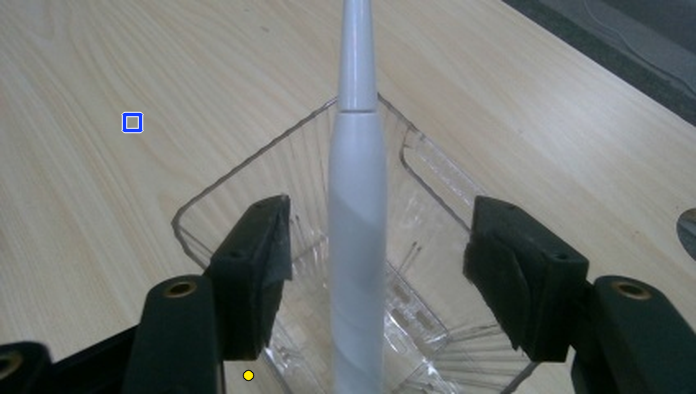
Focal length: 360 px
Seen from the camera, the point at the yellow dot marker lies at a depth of 0.198 metres.
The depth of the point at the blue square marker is 0.267 metres.
